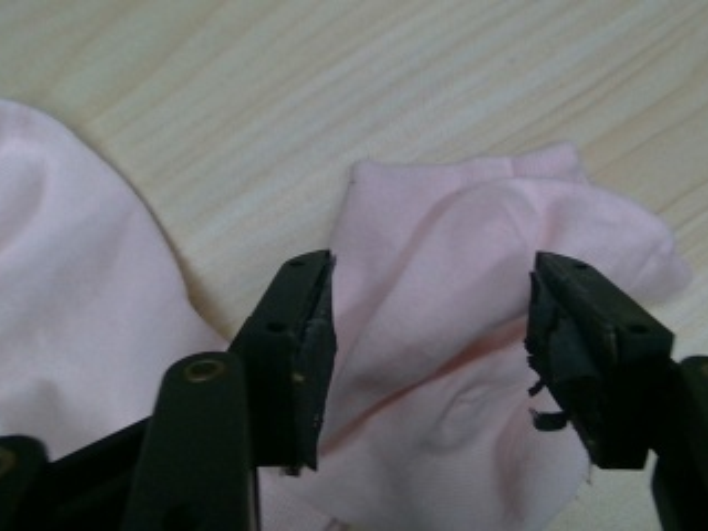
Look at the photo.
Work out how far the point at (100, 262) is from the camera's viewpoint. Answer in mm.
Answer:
142 mm
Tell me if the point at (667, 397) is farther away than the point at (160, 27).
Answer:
no
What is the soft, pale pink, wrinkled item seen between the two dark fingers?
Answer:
It is a piece of pink cloth, possibly part of a garment.
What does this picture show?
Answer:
Two black gripper fingers are held over rumpled pale pink fabric on a light wood-grain surface.
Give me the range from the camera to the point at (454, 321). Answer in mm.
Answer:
102 mm
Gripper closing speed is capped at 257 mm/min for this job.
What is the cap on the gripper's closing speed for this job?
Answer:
257 mm/min
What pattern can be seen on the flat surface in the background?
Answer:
Light wood grain
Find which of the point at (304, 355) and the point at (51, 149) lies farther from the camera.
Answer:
the point at (51, 149)
